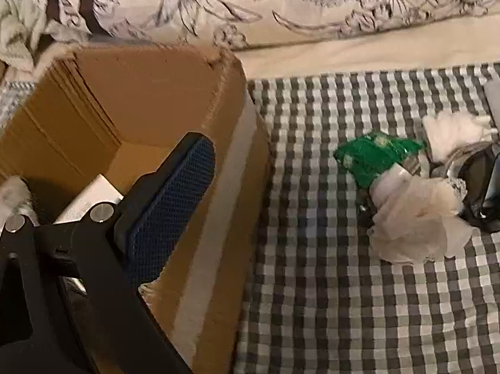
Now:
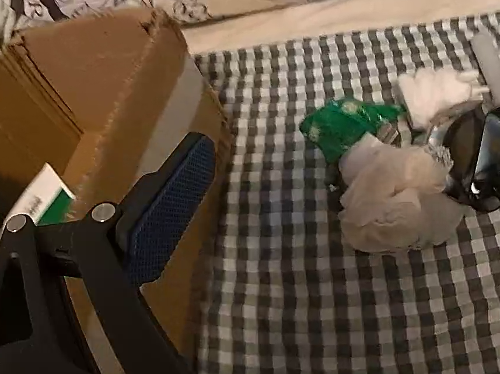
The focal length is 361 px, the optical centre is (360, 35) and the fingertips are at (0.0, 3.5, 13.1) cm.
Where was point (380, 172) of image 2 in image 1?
[407, 198]
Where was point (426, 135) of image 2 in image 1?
[444, 168]
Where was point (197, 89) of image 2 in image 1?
[253, 121]
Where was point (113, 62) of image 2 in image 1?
[171, 89]
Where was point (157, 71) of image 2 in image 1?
[227, 108]
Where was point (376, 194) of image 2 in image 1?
[402, 215]
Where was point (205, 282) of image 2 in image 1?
[246, 284]
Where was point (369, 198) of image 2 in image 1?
[396, 219]
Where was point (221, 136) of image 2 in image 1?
[266, 159]
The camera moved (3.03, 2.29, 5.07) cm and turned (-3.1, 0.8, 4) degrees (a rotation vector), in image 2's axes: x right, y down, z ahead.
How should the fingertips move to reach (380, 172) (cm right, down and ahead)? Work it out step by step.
Match in image 1: (407, 198)
Lens distortion: too large to triangulate
Depth by eye ≈ 20.7 cm
Right of the camera ≈ 1.2 cm
Down from the camera ≈ 8.3 cm
Offset = (right, down, depth) − fingertips = (1.2, 8.3, 20.7) − (0.0, 3.5, 13.1) = (1.2, 4.8, 7.6) cm
Would the fingertips close on that exact spot? no
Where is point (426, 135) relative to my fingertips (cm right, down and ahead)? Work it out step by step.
Match in image 1: (444, 168)
Lens distortion: too large to triangulate
Depth by eye ≈ 28.3 cm
Right of the camera ≈ 5.4 cm
Down from the camera ≈ 8.2 cm
Offset = (right, down, depth) − fingertips = (5.4, 8.2, 28.3) − (0.0, 3.5, 13.1) = (5.4, 4.7, 15.2) cm
Would the fingertips close on that exact spot? no
